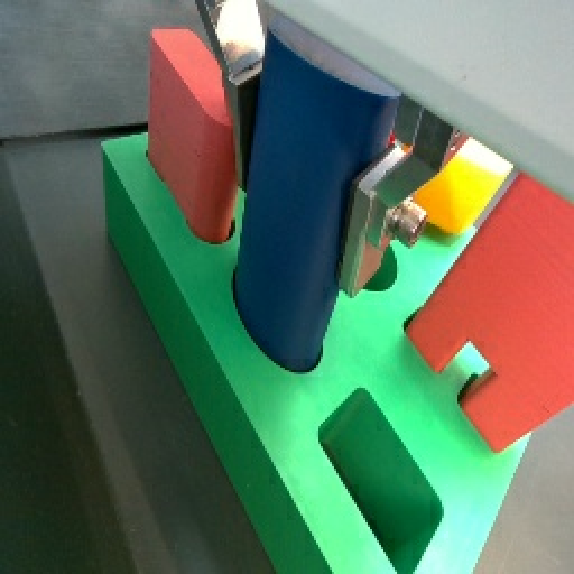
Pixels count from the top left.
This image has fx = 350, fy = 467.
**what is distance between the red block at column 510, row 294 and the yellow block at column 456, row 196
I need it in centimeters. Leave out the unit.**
9.3

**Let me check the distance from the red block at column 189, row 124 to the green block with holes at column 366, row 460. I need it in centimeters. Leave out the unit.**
14.9

